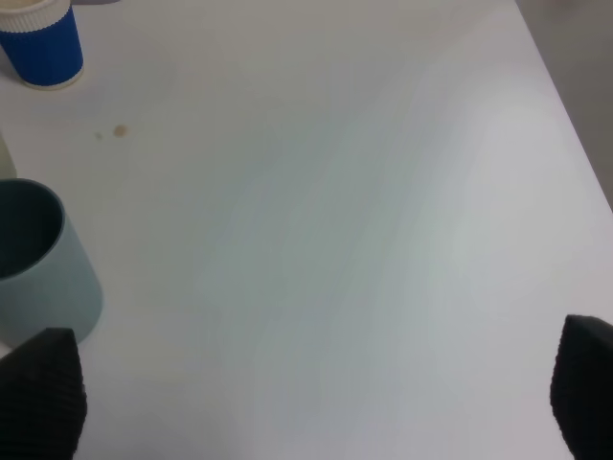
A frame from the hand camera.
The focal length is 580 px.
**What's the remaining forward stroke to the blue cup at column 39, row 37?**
389 millimeters

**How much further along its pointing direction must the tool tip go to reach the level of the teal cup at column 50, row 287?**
196 millimeters

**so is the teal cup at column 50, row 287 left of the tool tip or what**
yes

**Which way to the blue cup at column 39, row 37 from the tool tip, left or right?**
left

